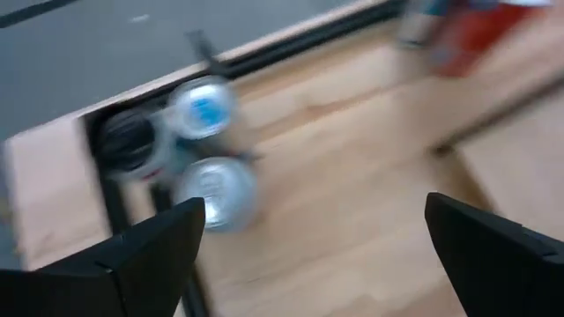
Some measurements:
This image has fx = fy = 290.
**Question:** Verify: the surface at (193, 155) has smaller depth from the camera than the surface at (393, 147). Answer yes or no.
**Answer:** yes

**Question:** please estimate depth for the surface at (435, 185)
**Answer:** 13.3 inches

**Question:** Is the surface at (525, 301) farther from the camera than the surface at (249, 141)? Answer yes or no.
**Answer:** no

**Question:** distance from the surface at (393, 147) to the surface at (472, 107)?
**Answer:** 4.6 inches

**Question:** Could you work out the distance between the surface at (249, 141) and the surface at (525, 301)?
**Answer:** 12.5 inches

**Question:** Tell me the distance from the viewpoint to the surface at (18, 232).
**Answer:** 13.6 inches

